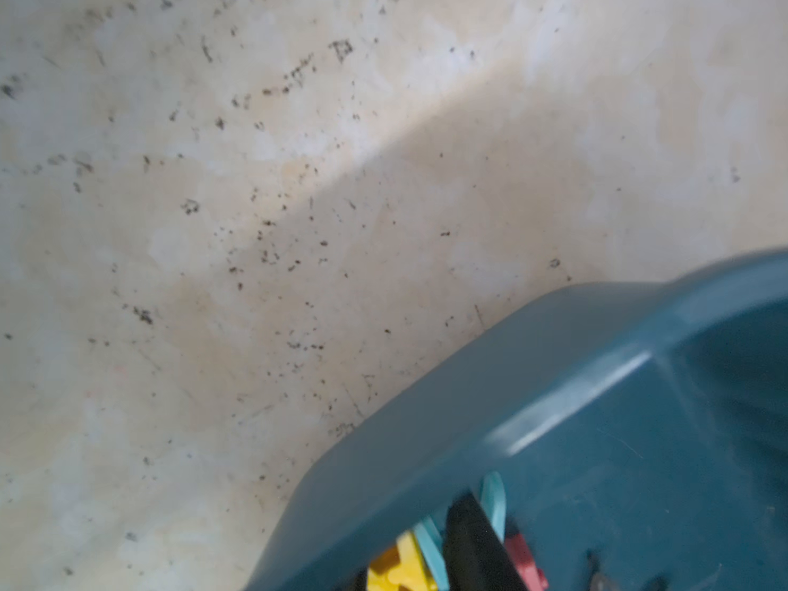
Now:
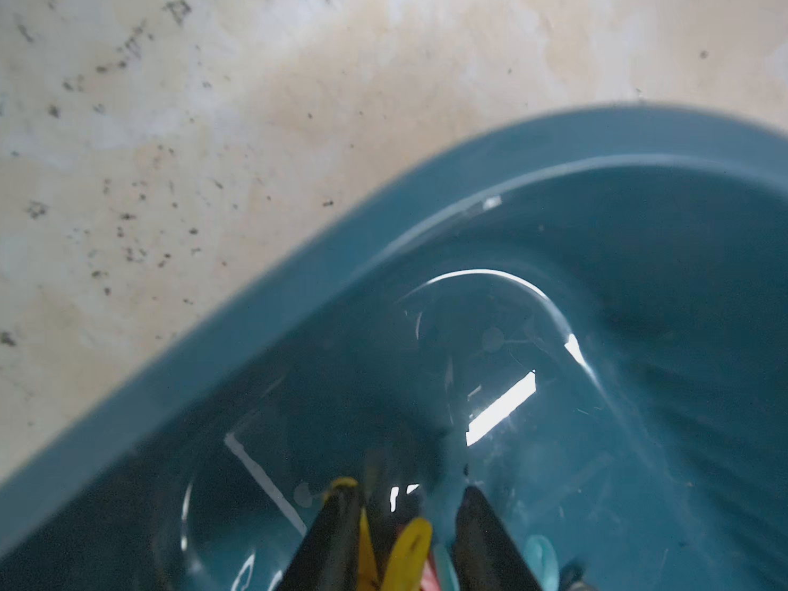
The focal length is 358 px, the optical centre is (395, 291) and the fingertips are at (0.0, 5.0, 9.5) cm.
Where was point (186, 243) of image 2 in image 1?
[315, 253]
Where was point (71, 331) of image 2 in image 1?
[203, 317]
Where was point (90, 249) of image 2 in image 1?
[231, 247]
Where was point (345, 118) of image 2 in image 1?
[472, 160]
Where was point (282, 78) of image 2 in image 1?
[422, 119]
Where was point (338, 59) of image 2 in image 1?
[474, 108]
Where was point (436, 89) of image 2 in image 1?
[555, 145]
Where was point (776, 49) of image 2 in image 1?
out of view
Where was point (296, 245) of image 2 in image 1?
[412, 267]
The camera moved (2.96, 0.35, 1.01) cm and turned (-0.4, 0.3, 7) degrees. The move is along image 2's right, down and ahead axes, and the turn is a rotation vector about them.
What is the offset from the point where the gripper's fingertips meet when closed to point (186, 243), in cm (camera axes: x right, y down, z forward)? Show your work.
Match in image 1: (315, 253)
Lens distortion: small
Corrected for the turn = (315, 253) rotated by (0.4, -0.3, -7) degrees = (309, 261)
Parallax in x = 309 - 186 = 123 px
Pixels from centre = 309 - 395 = -86 px
Depth = (focal length * move right - pixels from centre * move ahead) / parallax = (358 * 2.96 - (-86) * 1.01) / 123 = (1059.68 - (-86.86)) / 123 = 1146.54 / 123 = 9.3 cm
Right of the camera = (x - centre x) * depth / focal length = (186 - 395) * 9.3 / 358 = -5.4 cm
Down from the camera = (y - centre y) * depth / focal length = (243 - 291) * 9.3 / 358 = -1.2 cm
From the fingertips = (right, down, depth) - fingertips = (-5.4, -1.2, 9.3) - (0.0, 5.0, 9.5) = (-5.4, -6.2, -0.2) cm
Between the fingers? no
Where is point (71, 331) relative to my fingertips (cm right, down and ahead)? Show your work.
Match in image 1: (203, 317)
Lens distortion: small
Corrected for the turn = (203, 317) rotated by (0.4, -0.3, -7) degrees = (205, 338)
Parallax in x = 205 - 71 = 134 px
Pixels from centre = 205 - 395 = -190 px
Depth = (focal length * move right - pixels from centre * move ahead) / parallax = (358 * 2.96 - (-190) * 1.01) / 134 = (1059.68 - (-191.9)) / 134 = 1251.58 / 134 = 9.3 cm
Right of the camera = (x - centre x) * depth / focal length = (71 - 395) * 9.3 / 358 = -8.4 cm
Down from the camera = (y - centre y) * depth / focal length = (331 - 291) * 9.3 / 358 = 1.0 cm
From the fingertips = (right, down, depth) - fingertips = (-8.4, 1.0, 9.3) - (0.0, 5.0, 9.5) = (-8.4, -4.0, -0.2) cm
Between the fingers? no
